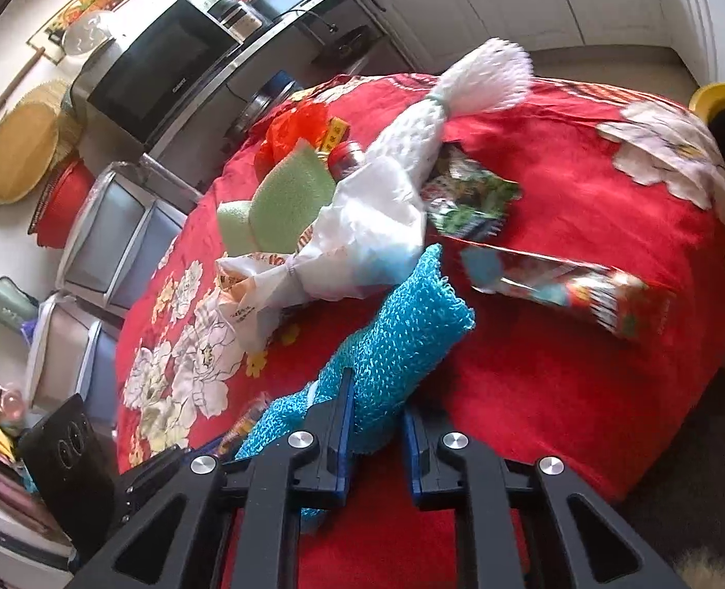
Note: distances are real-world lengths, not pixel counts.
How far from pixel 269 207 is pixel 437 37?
1.49 meters

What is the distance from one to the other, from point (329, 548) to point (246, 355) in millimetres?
166

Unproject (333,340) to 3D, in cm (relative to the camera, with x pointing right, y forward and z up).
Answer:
(-1.7, 18.5, -2.7)

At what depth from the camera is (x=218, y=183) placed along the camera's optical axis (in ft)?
1.92

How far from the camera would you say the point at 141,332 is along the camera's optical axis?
527 millimetres

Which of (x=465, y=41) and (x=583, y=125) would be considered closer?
(x=583, y=125)

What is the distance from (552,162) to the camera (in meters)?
0.15

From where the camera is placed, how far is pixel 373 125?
0.966ft

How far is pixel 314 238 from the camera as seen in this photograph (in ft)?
0.52

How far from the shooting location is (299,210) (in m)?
0.20

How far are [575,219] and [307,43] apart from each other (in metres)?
1.75

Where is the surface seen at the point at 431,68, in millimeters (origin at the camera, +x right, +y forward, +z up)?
(333, 1270, 1144)

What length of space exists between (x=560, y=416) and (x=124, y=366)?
2.511 feet

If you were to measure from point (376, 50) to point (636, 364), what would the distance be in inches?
60.31

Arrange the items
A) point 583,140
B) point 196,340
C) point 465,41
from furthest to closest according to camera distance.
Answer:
1. point 465,41
2. point 196,340
3. point 583,140

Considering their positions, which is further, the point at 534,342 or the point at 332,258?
the point at 332,258

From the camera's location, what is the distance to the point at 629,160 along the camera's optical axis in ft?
0.39

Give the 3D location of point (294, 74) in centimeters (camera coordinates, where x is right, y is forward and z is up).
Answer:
(-34.2, 124.8, 107.5)

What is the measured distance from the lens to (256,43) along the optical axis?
74.1 cm

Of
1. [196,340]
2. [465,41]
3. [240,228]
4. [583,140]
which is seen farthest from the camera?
[465,41]

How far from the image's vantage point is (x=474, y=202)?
0.14 m

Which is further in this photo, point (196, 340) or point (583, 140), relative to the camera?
point (196, 340)

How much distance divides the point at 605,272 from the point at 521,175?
3.55 inches
